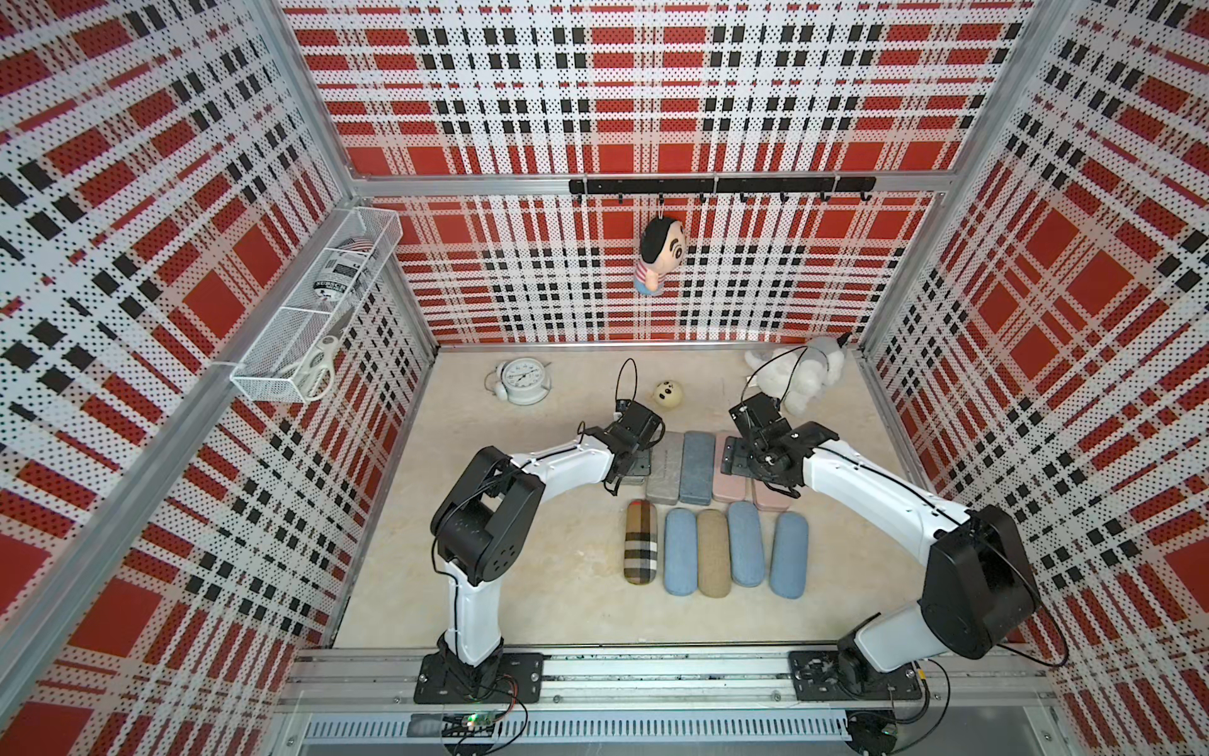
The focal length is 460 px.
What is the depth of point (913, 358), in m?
1.091
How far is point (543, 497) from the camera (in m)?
0.527
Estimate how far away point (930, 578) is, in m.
0.453
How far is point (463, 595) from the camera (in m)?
0.553
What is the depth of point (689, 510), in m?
0.930
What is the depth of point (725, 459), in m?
0.819
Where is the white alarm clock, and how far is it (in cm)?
(521, 381), 110.9 cm
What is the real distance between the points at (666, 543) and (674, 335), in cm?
60.6
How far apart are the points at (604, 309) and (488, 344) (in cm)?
34.6
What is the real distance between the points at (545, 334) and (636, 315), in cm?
25.8
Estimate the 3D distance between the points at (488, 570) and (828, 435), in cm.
45.4
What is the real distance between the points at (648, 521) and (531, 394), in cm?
41.9
